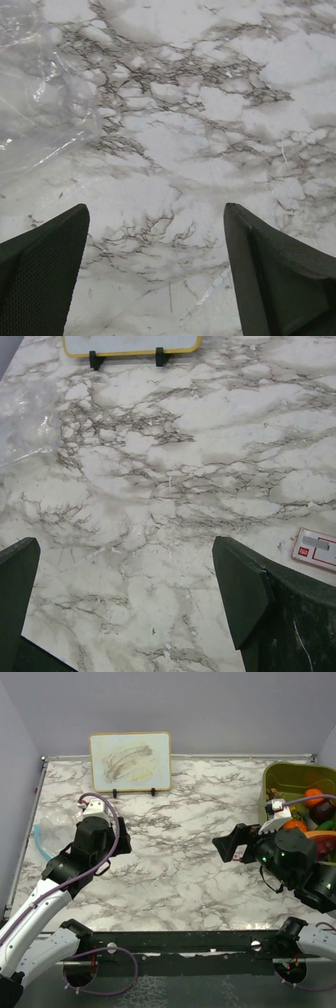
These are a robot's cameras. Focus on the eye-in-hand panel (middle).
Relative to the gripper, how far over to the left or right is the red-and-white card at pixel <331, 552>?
0.222 metres to the right
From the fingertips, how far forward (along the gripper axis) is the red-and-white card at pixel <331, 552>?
0.091 metres
